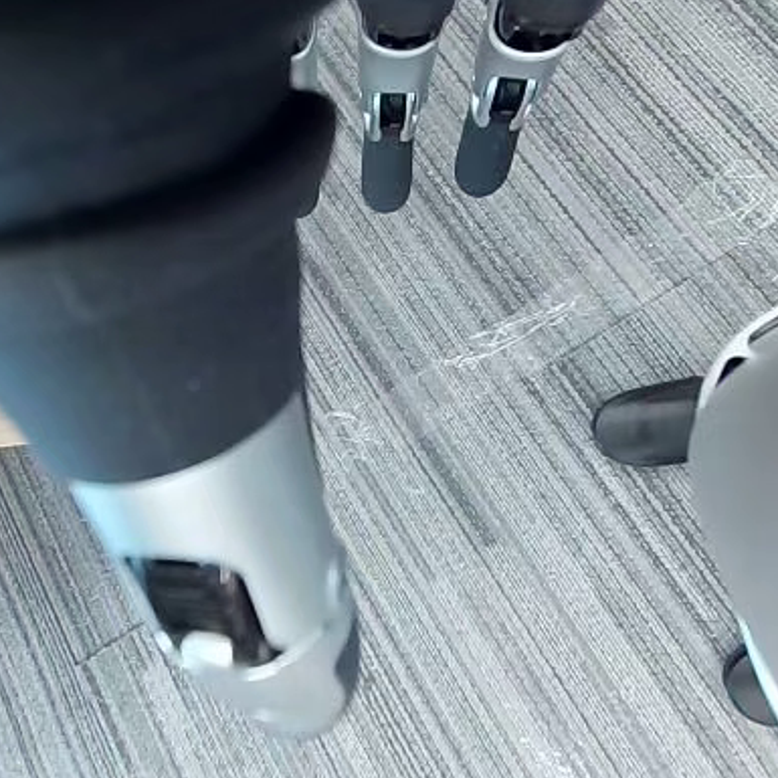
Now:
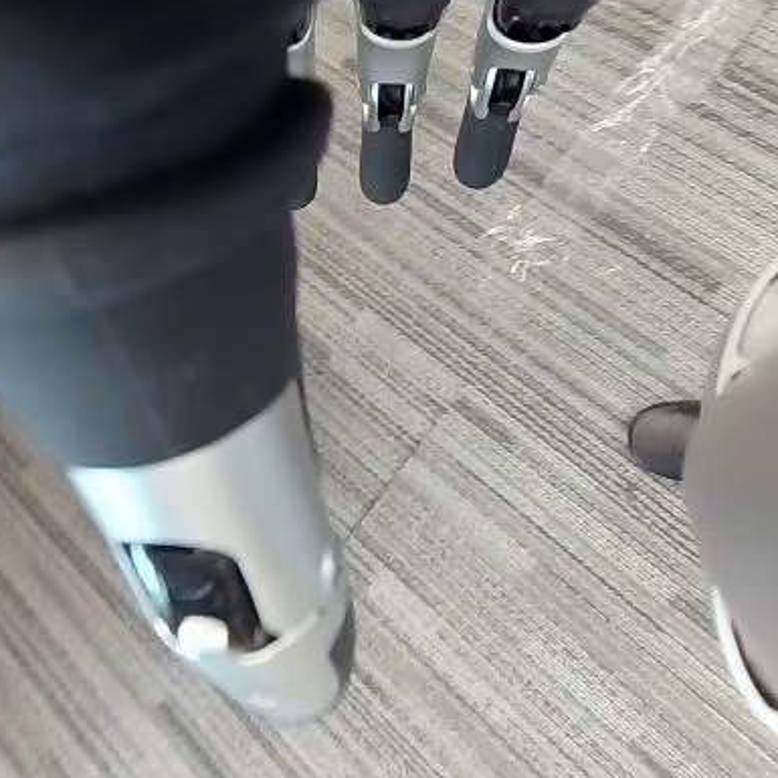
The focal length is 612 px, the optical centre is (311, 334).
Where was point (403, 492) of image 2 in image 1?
hidden
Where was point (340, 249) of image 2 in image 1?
hidden
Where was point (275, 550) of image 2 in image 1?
on the gripper
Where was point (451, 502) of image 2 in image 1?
hidden
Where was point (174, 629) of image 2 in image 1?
on the gripper
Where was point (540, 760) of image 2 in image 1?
out of view
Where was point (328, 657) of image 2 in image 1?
on the gripper
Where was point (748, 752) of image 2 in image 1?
out of view
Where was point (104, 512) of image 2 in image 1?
on the gripper
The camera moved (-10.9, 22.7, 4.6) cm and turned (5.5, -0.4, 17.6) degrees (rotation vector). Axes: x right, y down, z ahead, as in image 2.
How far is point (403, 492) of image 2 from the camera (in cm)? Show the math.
In image 1: hidden, so can't triangulate
Estimated depth ≈ 60.0 cm
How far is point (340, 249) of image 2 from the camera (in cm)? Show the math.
In image 1: hidden, so can't triangulate
Estimated depth ≈ 64.0 cm
